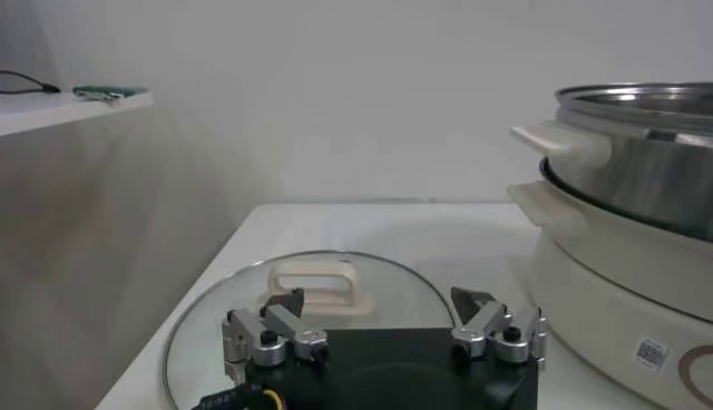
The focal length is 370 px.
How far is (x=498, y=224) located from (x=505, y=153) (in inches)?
5.29

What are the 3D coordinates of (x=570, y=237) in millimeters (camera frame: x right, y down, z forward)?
(173, 24, 298)

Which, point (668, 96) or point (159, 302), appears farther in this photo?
point (159, 302)

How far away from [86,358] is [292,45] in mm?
867

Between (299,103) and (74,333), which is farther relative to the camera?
(74,333)

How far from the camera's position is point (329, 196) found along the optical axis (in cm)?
67.5

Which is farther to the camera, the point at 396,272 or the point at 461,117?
the point at 461,117

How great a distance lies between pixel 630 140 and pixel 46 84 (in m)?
0.773

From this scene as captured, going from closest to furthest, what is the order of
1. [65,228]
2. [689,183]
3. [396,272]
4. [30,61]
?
[689,183] < [396,272] < [30,61] < [65,228]

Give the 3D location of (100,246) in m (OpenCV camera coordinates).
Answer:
(-0.525, 0.077, 0.734)

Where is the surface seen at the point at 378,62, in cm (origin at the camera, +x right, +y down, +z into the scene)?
(2.9, -23.1, 58.1)

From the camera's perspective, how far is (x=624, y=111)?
0.784 ft

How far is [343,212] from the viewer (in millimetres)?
636

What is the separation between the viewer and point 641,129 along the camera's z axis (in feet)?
0.760

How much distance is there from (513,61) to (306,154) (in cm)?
36.8

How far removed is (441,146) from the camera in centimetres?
63.0

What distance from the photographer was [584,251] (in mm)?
291

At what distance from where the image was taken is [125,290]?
2.542 ft

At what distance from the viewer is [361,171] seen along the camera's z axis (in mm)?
654

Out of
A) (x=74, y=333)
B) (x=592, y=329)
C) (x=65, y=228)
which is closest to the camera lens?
(x=592, y=329)

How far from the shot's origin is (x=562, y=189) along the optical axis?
30.5cm

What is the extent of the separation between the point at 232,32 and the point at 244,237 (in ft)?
1.056

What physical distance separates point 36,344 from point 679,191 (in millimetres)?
1187
